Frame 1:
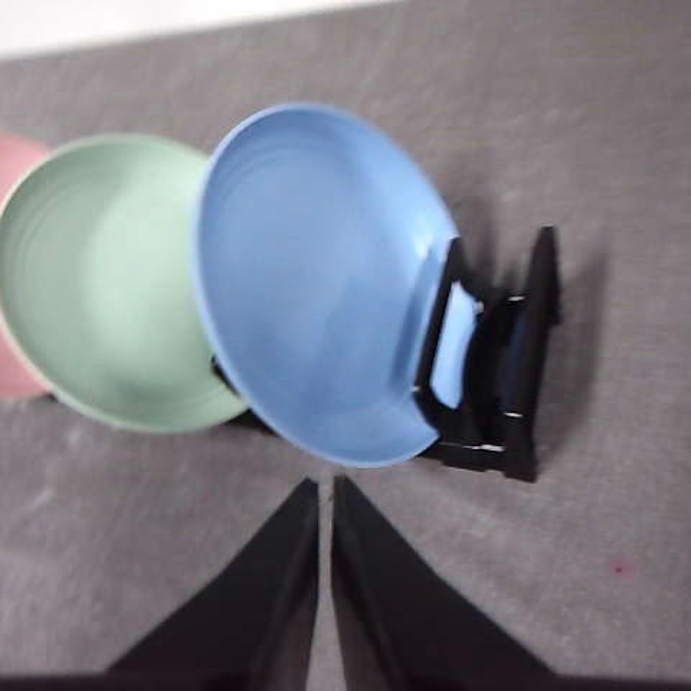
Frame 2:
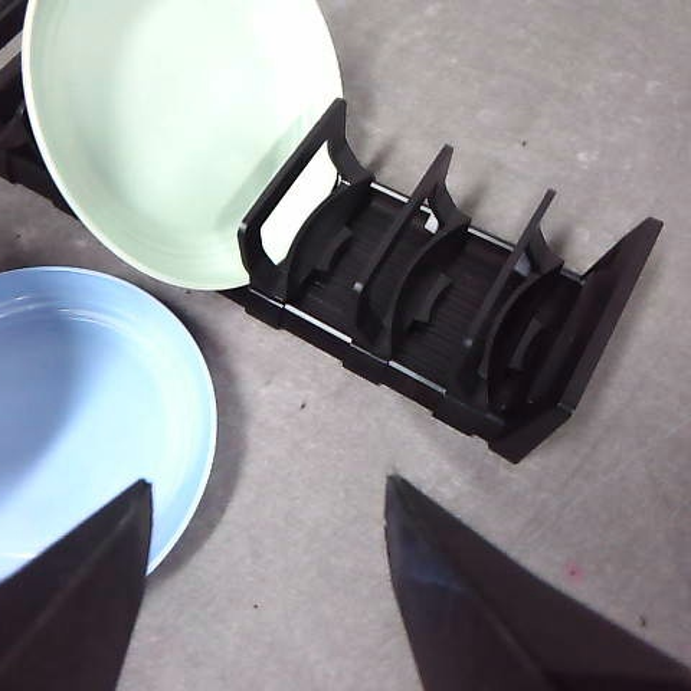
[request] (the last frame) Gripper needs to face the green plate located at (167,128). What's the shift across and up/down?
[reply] 5.4 cm to the left and 5.3 cm up to line up with the green plate located at (167,128).
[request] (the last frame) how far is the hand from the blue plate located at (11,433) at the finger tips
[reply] About 27.5 cm.
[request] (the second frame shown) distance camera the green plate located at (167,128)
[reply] Looks like 35.9 cm.
